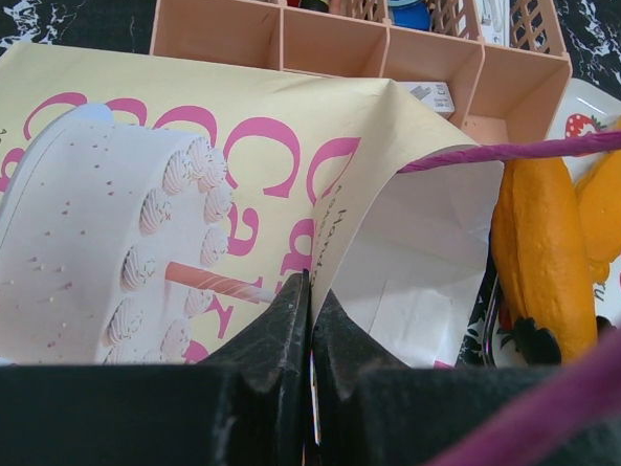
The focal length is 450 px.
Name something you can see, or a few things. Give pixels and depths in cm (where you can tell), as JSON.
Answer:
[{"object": "peach slotted organiser", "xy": [351, 51], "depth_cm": 35.1}, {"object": "paper bag", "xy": [89, 219]}, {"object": "orange fake bread loaf", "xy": [540, 250], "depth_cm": 33.3}]

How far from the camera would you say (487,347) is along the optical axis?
0.341 meters

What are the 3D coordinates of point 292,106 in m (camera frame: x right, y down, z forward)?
(-0.008, -0.056, 0.200)

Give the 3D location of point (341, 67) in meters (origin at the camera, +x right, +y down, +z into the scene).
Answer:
(0.026, -0.134, 0.366)

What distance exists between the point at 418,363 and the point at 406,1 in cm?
34.3

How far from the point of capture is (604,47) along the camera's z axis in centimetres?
52.5

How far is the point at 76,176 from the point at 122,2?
1.012ft

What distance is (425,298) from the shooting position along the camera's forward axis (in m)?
0.263

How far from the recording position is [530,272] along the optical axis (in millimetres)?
333

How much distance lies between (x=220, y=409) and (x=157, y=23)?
1.010 ft

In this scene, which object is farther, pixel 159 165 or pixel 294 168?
pixel 294 168

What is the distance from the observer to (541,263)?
330 mm

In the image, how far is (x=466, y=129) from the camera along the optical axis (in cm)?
43.0

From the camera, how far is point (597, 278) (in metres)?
0.373

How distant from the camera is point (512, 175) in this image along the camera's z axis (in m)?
0.360

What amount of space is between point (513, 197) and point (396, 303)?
0.157 m

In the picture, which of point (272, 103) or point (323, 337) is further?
point (272, 103)

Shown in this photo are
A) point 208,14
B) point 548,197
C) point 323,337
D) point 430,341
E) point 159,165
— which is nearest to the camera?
point 323,337
